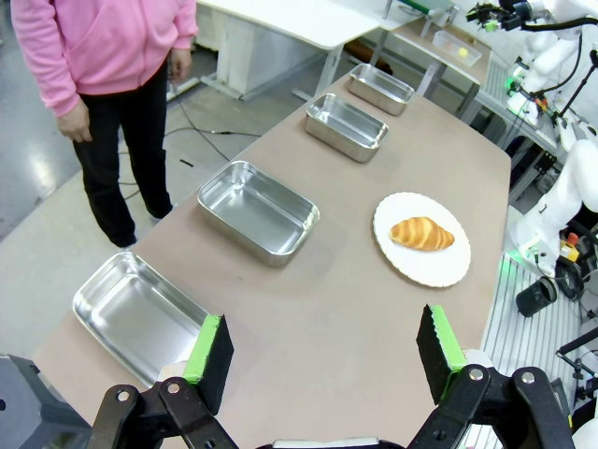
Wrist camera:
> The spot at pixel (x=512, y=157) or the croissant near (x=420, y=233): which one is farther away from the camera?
the spot at pixel (x=512, y=157)
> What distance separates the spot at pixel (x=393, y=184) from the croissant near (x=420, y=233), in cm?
~16.6 centimetres
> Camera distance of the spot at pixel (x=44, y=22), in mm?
~446 millimetres
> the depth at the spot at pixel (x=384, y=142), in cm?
~81.8 centimetres
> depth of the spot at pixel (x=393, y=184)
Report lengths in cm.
~73.6 centimetres
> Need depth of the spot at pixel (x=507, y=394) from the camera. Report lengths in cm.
~8.4 centimetres
